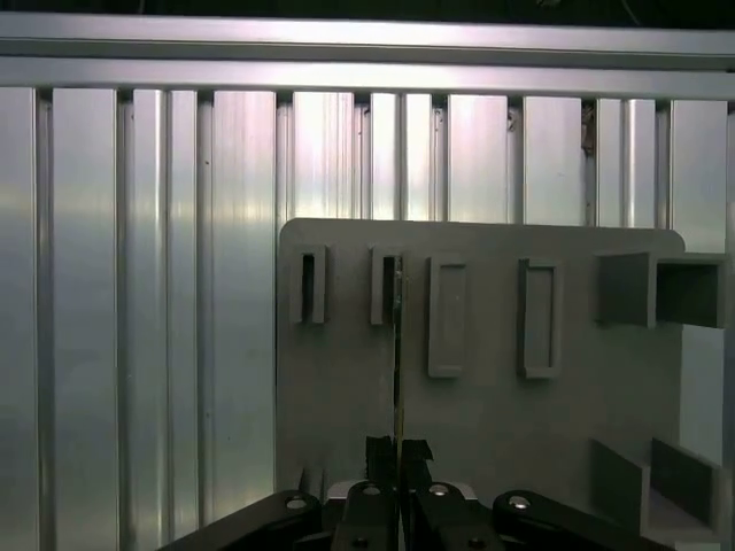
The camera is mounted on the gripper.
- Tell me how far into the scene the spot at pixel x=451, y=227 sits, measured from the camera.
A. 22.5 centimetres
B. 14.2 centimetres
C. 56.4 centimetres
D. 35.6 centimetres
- A. 22.5 centimetres
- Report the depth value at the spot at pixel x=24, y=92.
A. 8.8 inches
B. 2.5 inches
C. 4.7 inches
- A. 8.8 inches
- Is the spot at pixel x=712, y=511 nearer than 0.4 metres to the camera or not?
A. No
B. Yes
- B. Yes
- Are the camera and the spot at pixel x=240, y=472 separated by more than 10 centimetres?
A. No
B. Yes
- B. Yes
